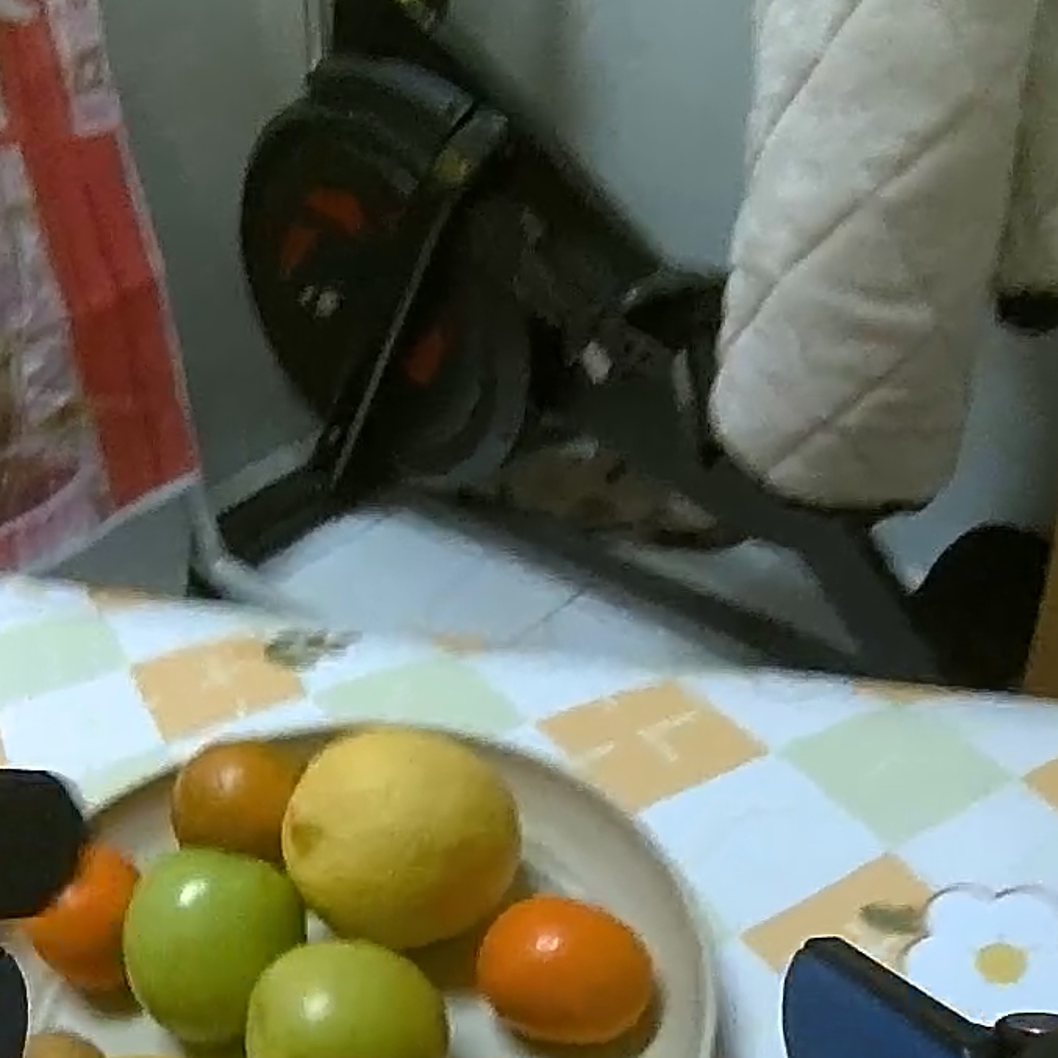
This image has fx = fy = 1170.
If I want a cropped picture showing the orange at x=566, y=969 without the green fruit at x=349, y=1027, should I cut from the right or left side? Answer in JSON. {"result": "left"}
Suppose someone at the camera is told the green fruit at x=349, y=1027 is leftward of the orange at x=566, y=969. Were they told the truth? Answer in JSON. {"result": "yes"}
